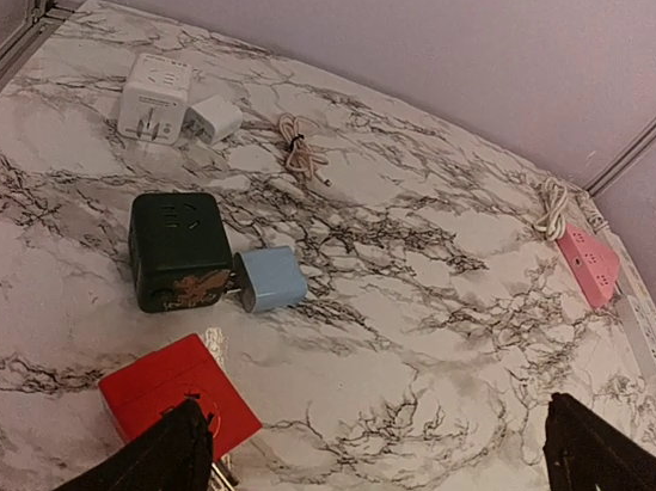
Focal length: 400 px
- Would shifting the gripper slightly leftward, as seen by the camera, bring it nearer to the light blue charger?
(A) yes
(B) no
- A
- Could a small rightward step, from the camera's view, help line the gripper up with the light blue charger?
(A) yes
(B) no
- B
